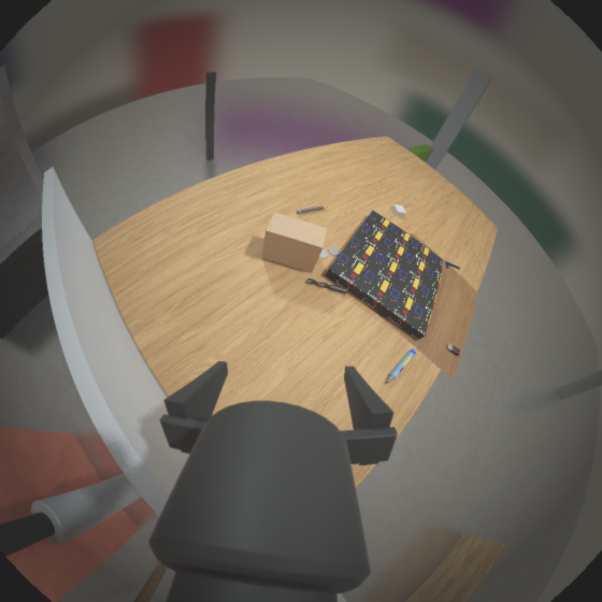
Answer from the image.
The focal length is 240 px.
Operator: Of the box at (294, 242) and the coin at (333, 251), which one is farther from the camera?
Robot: The coin
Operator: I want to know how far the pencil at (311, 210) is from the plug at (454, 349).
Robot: 18.1 inches
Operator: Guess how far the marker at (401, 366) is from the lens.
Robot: 16.0 inches
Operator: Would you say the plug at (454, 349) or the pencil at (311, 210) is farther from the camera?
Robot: The pencil
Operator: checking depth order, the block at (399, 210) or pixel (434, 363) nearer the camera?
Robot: Pixel (434, 363)
